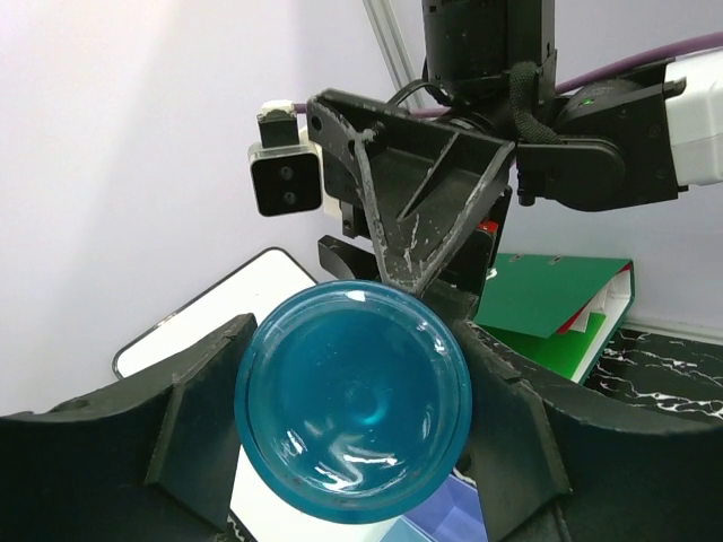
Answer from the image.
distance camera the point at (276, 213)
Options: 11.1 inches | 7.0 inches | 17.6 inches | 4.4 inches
11.1 inches
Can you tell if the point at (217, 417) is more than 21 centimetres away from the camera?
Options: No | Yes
No
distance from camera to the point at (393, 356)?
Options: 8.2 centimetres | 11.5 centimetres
11.5 centimetres
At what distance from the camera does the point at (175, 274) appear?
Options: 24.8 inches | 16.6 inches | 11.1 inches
24.8 inches
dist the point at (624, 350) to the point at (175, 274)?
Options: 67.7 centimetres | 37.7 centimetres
67.7 centimetres
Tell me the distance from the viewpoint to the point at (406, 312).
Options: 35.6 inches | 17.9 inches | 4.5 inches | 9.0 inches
4.5 inches
